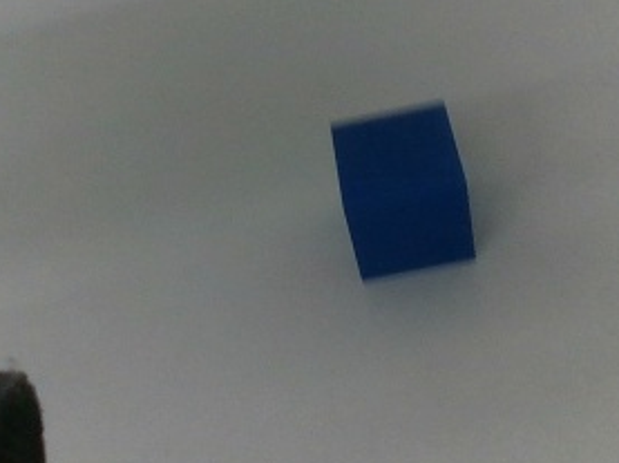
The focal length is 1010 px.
[request] How wide should I open the fingers to get around the blue cube near 396,150?
[reply] roughly 1.8 in
